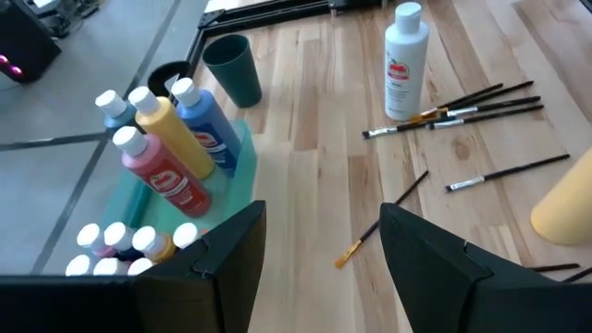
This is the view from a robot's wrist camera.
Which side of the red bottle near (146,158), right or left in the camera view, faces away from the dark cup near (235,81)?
Left.
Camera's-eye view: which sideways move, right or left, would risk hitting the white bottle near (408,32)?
Right.
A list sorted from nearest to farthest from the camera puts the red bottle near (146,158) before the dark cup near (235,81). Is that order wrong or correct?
Correct.
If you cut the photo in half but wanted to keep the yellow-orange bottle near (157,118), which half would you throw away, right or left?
Right.
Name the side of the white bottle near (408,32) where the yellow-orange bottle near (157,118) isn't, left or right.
Right.
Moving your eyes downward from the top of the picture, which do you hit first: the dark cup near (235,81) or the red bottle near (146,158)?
The dark cup.
